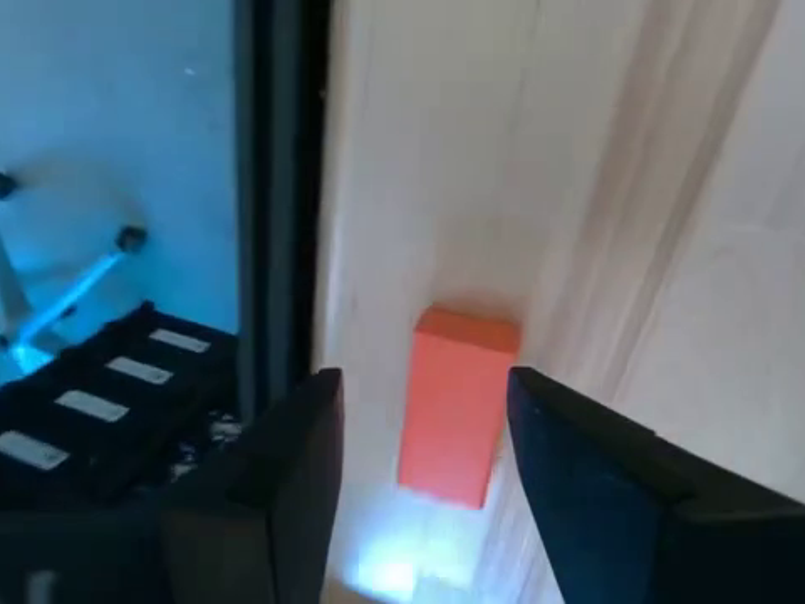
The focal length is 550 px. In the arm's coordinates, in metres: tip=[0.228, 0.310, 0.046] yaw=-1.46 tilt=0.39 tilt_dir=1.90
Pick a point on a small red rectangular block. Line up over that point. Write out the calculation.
Small red rectangular block: pixel (465, 346)
Where the gripper would land: (490, 294)
Offset right in the image: about -0.003 m
Offset up in the image: about -0.012 m
Image right, in the arm's axes = (cos(yaw), sin(yaw)) = (cos(-1.46), sin(-1.46)) = (0.111, -0.994)
Image up, in the arm's axes = (-sin(yaw), cos(yaw)) = (0.994, 0.111)
Move = offset right * image right + offset up * image up = -0.003 * (0.111, -0.994) + (-0.012) * (0.994, 0.111) = (-0.012, 0.002) m
Goal = tip + move = (0.228, 0.310) + (-0.012, 0.002) = (0.216, 0.312) m
Length of the move = sqrt((-0.012)^2 + 0.002^2) = 0.012 m
Lined up already (within 0.02 m)? 0.012 < 0.02, so yes
